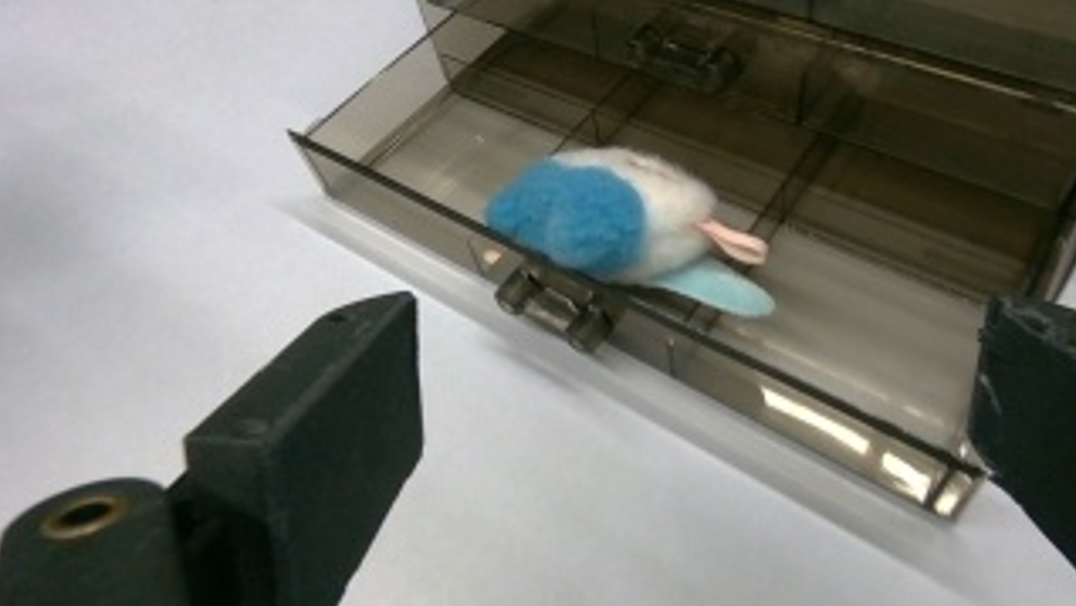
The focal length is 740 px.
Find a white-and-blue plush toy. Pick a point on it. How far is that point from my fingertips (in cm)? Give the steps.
Where the fingertips would meet: at (689, 329), depth: about 11.2 cm
White-and-blue plush toy: at (603, 211), depth: about 18.5 cm
Forward = object depth - fingertip depth = 18.5 - 11.2 = 7.3 cm
Right of the fingertips: about -1.6 cm
Down from the fingertips: about -2.5 cm
Straight-line distance = sqrt(forward^2 + right^2 + down^2) = sqrt(7.3^2 + (-1.6)^2 + (-2.5)^2) = 7.9 cm
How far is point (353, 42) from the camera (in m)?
0.328
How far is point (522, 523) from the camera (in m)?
0.186
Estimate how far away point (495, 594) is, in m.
0.176
